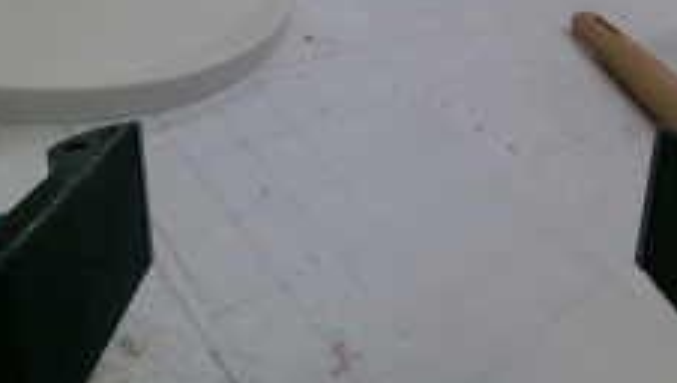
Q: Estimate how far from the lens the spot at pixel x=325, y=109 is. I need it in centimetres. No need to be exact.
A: Somewhere near 23 cm.
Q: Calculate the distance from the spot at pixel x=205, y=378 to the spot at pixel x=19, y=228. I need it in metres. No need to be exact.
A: Around 0.09 m.
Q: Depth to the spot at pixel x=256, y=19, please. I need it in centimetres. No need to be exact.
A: 23 cm from the camera.
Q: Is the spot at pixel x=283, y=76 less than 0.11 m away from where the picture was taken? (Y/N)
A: N
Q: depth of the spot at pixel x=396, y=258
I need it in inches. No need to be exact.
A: The camera is 8 in from the spot at pixel x=396, y=258.
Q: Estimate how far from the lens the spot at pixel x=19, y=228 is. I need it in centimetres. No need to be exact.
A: 7 cm, roughly.
